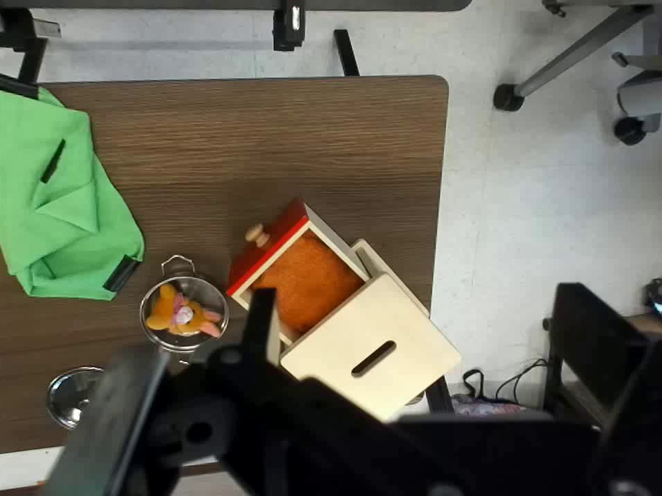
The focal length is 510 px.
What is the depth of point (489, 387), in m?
1.583
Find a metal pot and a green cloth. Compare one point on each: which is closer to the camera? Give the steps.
Metal pot: pixel (203, 293), depth: about 58.6 cm
Green cloth: pixel (56, 213), depth: about 51.8 cm
Compare the depths: 51.8 < 58.6
Closer to the camera: green cloth
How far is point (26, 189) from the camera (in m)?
0.510
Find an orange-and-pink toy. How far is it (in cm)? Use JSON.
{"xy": [174, 313], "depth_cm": 55.9}
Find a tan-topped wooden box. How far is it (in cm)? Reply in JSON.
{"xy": [360, 333], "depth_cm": 52.6}
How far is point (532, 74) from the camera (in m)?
1.237
